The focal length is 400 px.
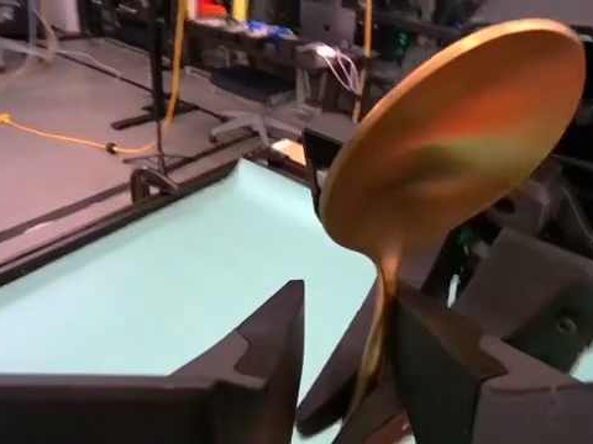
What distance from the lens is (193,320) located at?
1.358ft

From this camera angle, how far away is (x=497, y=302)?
0.12 meters

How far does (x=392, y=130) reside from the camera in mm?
84

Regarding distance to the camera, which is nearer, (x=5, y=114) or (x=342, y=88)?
(x=342, y=88)

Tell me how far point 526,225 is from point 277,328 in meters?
0.10

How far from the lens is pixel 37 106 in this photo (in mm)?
3143

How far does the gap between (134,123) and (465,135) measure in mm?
3380

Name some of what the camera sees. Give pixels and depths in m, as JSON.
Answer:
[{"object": "copper-gold spoon", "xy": [450, 136], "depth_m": 0.088}]

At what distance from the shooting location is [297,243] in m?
0.55

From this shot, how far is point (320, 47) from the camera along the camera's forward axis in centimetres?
217.8

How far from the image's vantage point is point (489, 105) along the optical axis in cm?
8.4

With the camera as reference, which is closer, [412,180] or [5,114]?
[412,180]

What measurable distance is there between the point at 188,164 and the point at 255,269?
7.530 ft

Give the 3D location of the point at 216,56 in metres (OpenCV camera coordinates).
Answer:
(-0.637, -1.334, 3.228)

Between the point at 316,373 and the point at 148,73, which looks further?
the point at 148,73

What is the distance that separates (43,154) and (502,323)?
2.97 m

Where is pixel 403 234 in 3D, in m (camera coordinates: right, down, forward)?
(0.028, 0.003, 0.103)

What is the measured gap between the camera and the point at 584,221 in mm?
128
